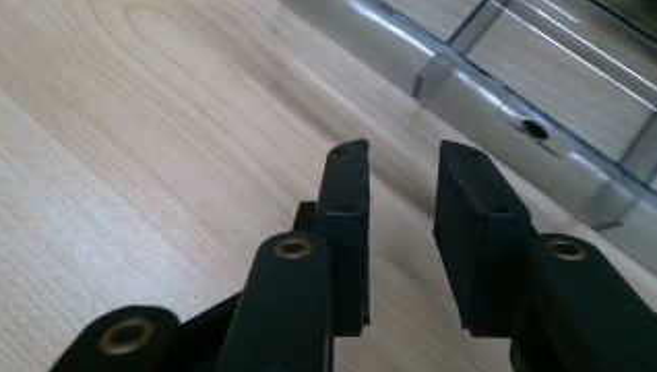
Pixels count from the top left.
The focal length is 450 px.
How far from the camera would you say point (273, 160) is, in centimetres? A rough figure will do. 14 cm
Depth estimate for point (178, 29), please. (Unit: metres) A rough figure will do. 0.15 m
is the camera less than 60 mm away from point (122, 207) no
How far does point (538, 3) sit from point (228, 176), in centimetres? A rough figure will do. 11 cm
